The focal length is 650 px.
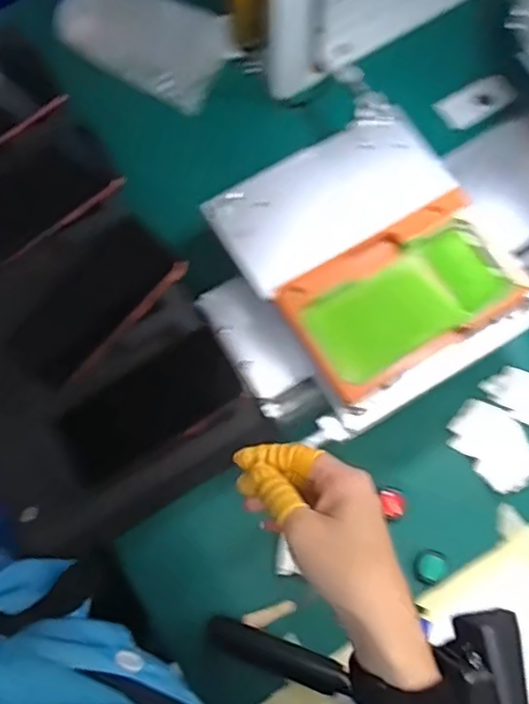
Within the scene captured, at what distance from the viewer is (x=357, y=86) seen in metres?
0.624

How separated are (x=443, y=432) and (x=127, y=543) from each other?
32.0 cm

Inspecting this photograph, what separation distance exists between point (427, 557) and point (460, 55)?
0.587 meters

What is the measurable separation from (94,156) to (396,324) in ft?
1.072

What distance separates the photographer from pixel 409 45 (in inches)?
32.02

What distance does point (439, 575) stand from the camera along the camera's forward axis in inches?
22.77

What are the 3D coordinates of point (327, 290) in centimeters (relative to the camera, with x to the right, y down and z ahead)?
(5.1, -4.8, 53.7)

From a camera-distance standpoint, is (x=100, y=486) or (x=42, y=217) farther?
(x=42, y=217)

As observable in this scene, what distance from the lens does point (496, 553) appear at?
1.958 ft

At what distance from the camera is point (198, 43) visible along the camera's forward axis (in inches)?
30.98

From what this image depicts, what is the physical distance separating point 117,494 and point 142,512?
2.93 inches

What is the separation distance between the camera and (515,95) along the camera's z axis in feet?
2.445

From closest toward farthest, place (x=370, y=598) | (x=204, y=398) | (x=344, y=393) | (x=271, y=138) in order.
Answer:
(x=370, y=598) → (x=344, y=393) → (x=204, y=398) → (x=271, y=138)

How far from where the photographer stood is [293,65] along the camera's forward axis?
719mm

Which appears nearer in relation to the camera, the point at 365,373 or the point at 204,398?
the point at 365,373

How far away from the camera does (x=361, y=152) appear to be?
598 mm

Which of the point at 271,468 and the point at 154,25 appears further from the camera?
the point at 154,25

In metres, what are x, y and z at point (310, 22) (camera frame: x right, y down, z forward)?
(0.046, -0.327, 0.692)

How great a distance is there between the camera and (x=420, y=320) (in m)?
0.534

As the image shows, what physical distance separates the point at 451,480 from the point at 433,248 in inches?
8.54

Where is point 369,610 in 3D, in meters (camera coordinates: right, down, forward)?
(0.055, 0.134, 0.326)

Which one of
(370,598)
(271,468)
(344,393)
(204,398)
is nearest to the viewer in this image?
(370,598)

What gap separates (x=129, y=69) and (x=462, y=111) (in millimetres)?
362
